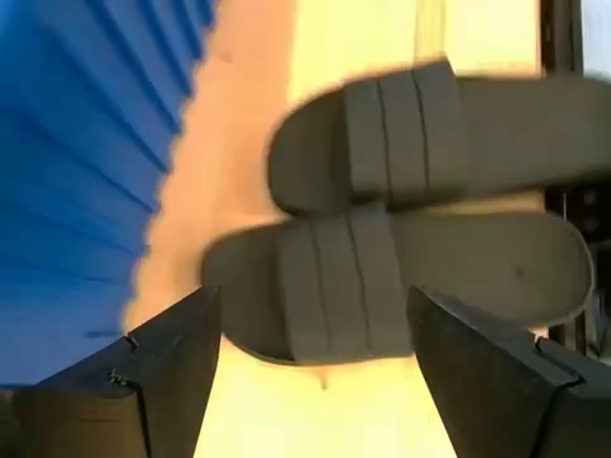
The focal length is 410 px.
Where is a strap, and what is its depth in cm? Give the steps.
Location: (437, 87)
Edges: (435, 63), (451, 194)
Size in the image = sqrt((451 - 435)**2 + (194 - 63)**2) = 132 px
True size ~ 8.2 cm
Depth = focal length * true size / size in the image = 410 * 8.2 / 132 = 25.5 cm
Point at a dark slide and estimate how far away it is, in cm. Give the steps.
Location: (420, 138)
Edges: (437, 63), (458, 197)
Size in the image = sqrt((458 - 437)**2 + (197 - 63)**2) = 136 px
True size ~ 8.4 cm
Depth = focal length * true size / size in the image = 410 * 8.4 / 136 = 25.3 cm
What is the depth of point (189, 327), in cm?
7.7
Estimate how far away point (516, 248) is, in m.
0.246
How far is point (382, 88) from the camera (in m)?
0.258
